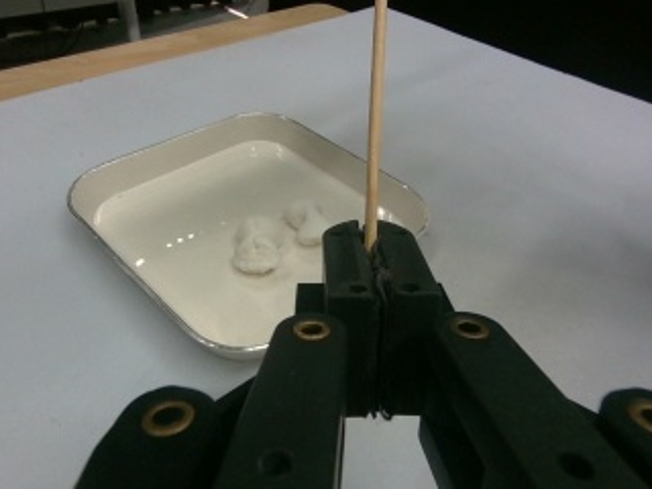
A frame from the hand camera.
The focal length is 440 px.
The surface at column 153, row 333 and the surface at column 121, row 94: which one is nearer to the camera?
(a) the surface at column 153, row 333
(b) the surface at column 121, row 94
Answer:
(a)
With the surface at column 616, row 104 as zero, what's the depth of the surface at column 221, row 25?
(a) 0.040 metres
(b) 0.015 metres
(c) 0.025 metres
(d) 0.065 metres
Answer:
(d)
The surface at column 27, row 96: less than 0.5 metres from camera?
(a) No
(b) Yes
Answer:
(b)
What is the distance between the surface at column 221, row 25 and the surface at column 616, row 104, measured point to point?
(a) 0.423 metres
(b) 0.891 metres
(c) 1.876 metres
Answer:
(a)
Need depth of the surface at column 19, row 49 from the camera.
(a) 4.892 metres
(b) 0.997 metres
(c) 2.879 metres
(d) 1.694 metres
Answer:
(d)
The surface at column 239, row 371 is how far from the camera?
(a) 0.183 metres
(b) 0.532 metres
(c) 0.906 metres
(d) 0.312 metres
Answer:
(a)
